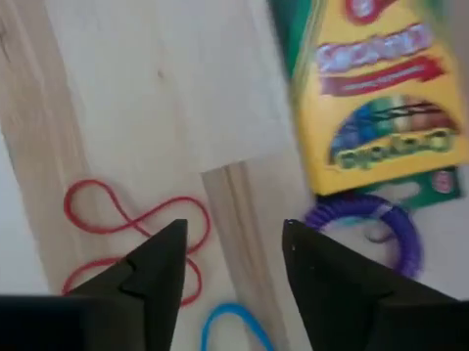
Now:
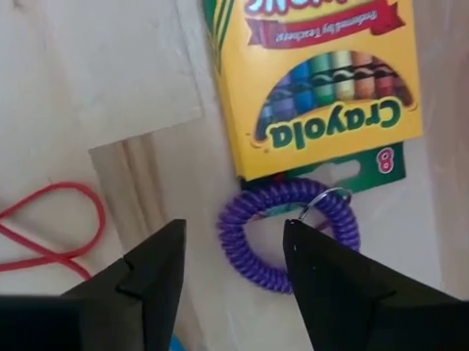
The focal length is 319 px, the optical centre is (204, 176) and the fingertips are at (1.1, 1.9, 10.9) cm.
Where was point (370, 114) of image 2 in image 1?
[423, 143]
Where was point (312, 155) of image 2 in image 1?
[376, 175]
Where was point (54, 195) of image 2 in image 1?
[175, 205]
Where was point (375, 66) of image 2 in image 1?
[425, 106]
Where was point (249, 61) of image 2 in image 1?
[321, 105]
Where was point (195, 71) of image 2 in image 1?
[280, 116]
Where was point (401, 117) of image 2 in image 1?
[451, 145]
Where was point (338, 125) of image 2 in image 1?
[396, 151]
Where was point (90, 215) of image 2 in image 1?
[200, 222]
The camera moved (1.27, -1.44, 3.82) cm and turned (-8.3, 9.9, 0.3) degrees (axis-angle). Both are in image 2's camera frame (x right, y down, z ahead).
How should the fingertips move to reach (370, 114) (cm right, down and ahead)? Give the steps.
Match in image 1: (423, 143)
Lens distortion: small
Without the rotation = (423, 143) rotated by (8.3, -9.9, -0.3) degrees = (354, 100)
Shift in x = 354 − 370 = -16 px
Pixels from centre = 354 − 204 = 150 px
Depth = (focal length × move right − pixels from centre × move ahead) ÷ shift = (319 × 1.27 − 150 × 3.82) ÷ (-16) = (405.13 − 573) ÷ (-16) = -167.87 ÷ (-16) = 10.5 cm
Right of the camera = (x − centre x) × depth ÷ focal length = (370 − 204) × 10.5 ÷ 319 = 5.5 cm
Down from the camera = (y − centre y) × depth ÷ focal length = (114 − 176) × 10.5 ÷ 319 = -2.0 cm
Offset = (right, down, depth) − fingertips = (5.5, -2.0, 10.5) − (1.1, 1.9, 10.9) = (4.4, -3.9, -0.4) cm
Between the fingers? no
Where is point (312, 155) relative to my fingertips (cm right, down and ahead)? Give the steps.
Match in image 1: (376, 175)
Lens distortion: small
Without the rotation = (376, 175) rotated by (8.3, -9.9, -0.3) degrees = (312, 129)
Shift in y = 129 − 155 = -26 px
Pixels from centre = 129 − 176 = -47 px
Depth = (focal length × move down − pixels from centre × move ahead) ÷ shift = (319 × (-1.44) − (-47) × 3.82) ÷ (-26) = (-459.36 − (-179.54)) ÷ (-26) = -279.82 ÷ (-26) = 10.8 cm
Right of the camera = (x − centre x) × depth ÷ focal length = (312 − 204) × 10.8 ÷ 319 = 3.7 cm
Down from the camera = (y − centre y) × depth ÷ focal length = (155 − 176) × 10.8 ÷ 319 = -0.7 cm
Offset = (right, down, depth) − fingertips = (3.7, -0.7, 10.8) − (1.1, 1.9, 10.9) = (2.6, -2.6, -0.1) cm
Between the fingers? no
